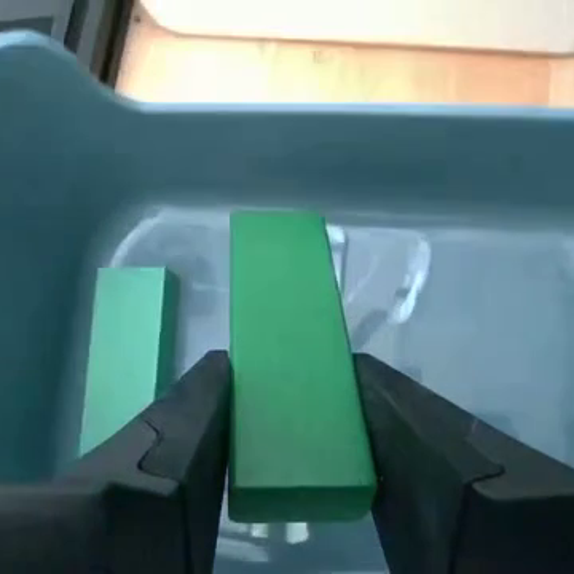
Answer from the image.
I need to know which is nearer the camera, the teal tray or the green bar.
The green bar
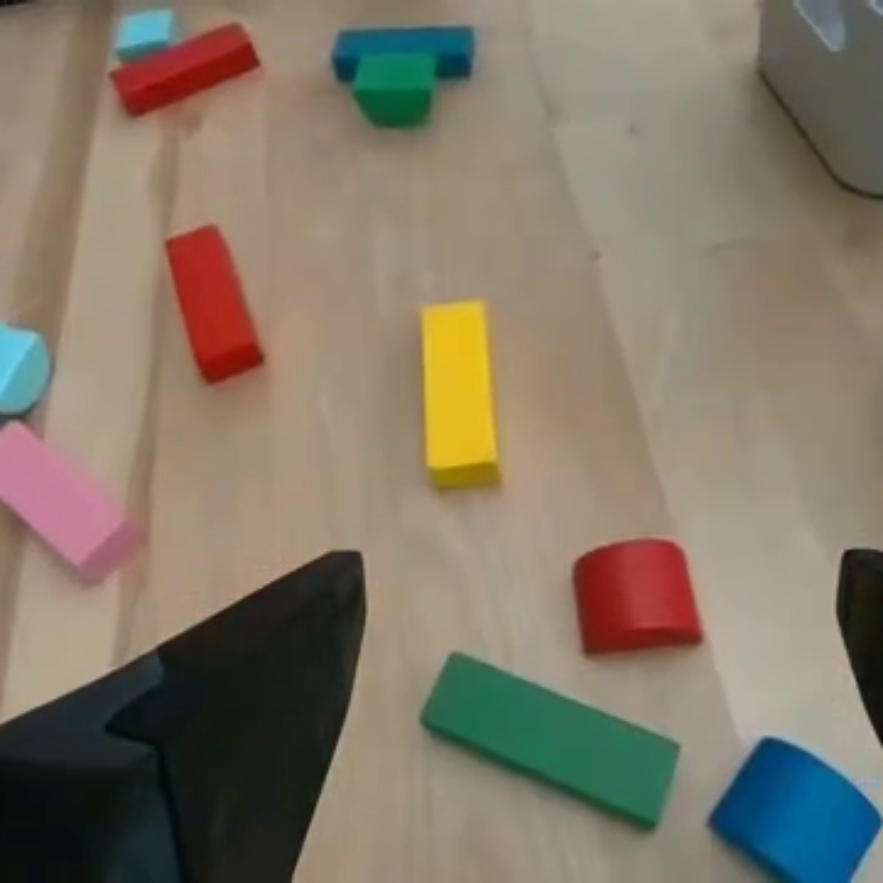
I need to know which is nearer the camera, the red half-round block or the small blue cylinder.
The small blue cylinder
